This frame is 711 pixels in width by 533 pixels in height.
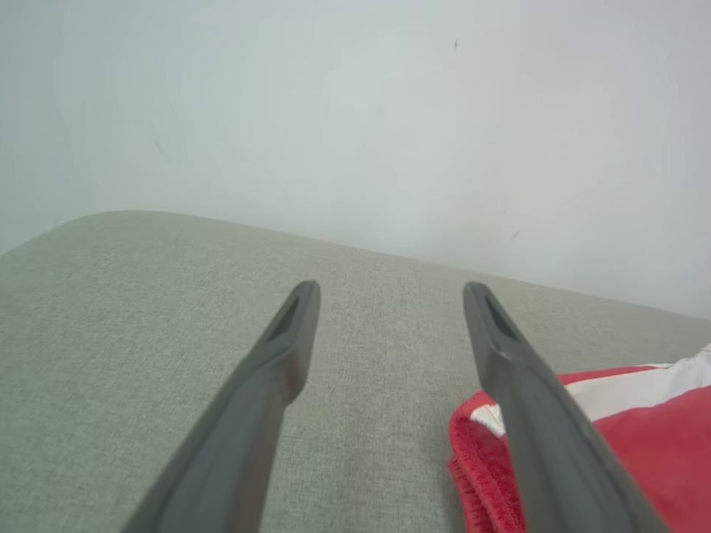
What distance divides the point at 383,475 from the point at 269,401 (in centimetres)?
15.1

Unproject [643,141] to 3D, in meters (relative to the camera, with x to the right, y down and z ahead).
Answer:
(0.435, -0.189, 0.509)

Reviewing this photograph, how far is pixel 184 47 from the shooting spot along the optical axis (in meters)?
0.51

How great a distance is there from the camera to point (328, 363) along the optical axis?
0.828ft

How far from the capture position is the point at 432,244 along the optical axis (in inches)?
24.23

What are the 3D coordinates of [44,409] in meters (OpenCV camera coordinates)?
(-0.174, 0.080, 0.201)

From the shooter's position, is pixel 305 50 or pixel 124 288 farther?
pixel 305 50

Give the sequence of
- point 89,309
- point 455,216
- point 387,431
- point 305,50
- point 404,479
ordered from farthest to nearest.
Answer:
1. point 455,216
2. point 305,50
3. point 89,309
4. point 387,431
5. point 404,479

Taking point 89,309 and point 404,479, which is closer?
point 404,479

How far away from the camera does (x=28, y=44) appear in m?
0.52

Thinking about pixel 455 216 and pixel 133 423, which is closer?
pixel 133 423

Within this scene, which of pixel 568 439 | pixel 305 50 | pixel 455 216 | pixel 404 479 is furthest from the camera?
pixel 455 216

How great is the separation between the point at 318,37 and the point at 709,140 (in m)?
0.60

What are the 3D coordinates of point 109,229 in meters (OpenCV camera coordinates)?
(-0.259, -0.039, 0.391)

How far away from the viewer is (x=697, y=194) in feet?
1.76

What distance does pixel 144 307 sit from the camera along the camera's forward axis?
28.1 centimetres

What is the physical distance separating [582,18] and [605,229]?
316 millimetres

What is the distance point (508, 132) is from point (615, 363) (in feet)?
1.18

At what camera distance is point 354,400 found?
0.23 metres

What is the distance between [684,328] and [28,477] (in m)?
0.60

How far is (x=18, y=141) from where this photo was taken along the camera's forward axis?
0.59 meters

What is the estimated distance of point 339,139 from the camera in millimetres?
549

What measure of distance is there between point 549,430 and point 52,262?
0.40m
